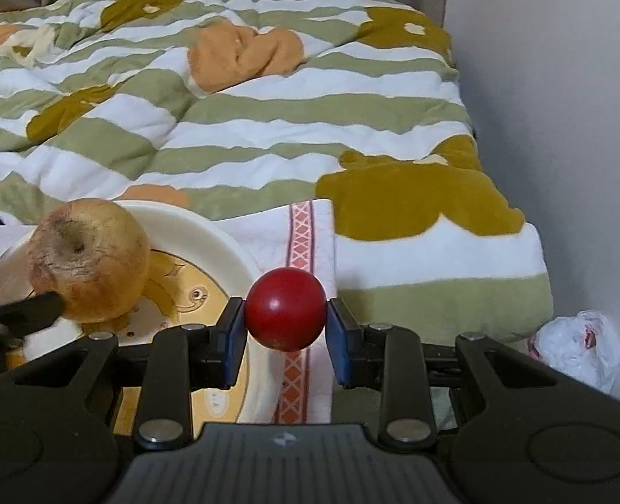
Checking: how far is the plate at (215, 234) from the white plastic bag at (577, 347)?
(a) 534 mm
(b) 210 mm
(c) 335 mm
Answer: (a) 534 mm
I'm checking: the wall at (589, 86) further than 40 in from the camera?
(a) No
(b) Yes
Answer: (a) No
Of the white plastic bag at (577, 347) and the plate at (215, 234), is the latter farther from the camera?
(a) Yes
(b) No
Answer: (b) No
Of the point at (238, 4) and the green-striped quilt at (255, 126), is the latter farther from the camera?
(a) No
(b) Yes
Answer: (a) No
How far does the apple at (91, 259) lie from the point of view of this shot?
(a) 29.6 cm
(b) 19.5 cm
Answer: (b) 19.5 cm
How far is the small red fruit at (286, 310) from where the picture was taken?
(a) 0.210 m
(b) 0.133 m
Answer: (b) 0.133 m
